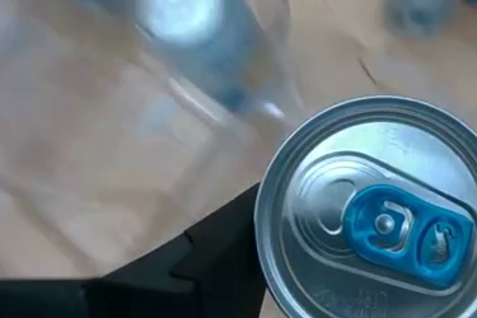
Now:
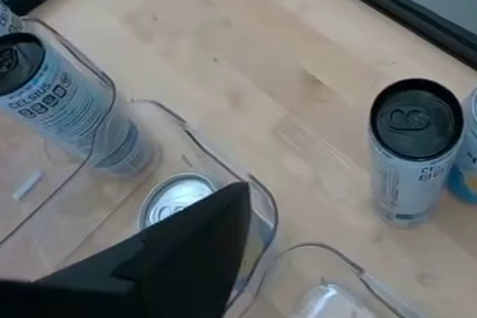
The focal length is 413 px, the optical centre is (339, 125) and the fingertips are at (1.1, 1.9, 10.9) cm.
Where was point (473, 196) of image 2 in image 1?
out of view
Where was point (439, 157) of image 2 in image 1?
out of view
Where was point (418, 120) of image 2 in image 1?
out of view
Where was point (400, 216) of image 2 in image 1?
[414, 18]
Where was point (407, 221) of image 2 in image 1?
[422, 28]
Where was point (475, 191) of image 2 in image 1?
out of view
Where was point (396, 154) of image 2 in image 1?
out of view
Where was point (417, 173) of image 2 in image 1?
out of view
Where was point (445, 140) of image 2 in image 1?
out of view
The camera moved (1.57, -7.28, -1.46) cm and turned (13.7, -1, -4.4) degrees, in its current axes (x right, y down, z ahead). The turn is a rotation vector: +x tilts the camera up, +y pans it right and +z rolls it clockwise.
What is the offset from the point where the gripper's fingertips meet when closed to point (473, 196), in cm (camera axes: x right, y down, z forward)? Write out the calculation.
In image 1: out of view, so can't triangulate
Estimated depth ≈ 34.3 cm
Right of the camera = (x - centre x) × depth / focal length = (473 - 339) × 34.3 / 413 = 11.1 cm
Down from the camera = (y - centre y) × depth / focal length = (196 - 125) × 34.3 / 413 = 5.9 cm
Offset = (right, down, depth) - fingertips = (11.1, 5.9, 34.3) - (1.1, 1.9, 10.9) = (10.0, 4.0, 23.4) cm
Between the fingers? no
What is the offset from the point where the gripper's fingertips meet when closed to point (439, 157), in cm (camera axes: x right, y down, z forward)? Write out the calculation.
In image 1: out of view, so can't triangulate
Estimated depth ≈ 22.6 cm
Right of the camera = (x - centre x) × depth / focal length = (439 - 339) × 22.6 / 413 = 5.5 cm
Down from the camera = (y - centre y) × depth / focal length = (157 - 125) × 22.6 / 413 = 1.8 cm
Offset = (right, down, depth) - fingertips = (5.5, 1.8, 22.6) - (1.1, 1.9, 10.9) = (4.4, -0.1, 11.7) cm
Between the fingers? no
